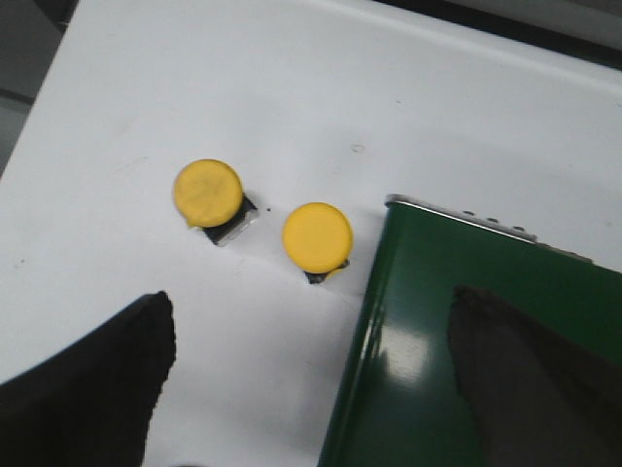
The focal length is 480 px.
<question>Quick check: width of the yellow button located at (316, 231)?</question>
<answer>3.7 cm.</answer>
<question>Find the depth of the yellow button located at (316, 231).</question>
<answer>25.6 cm.</answer>
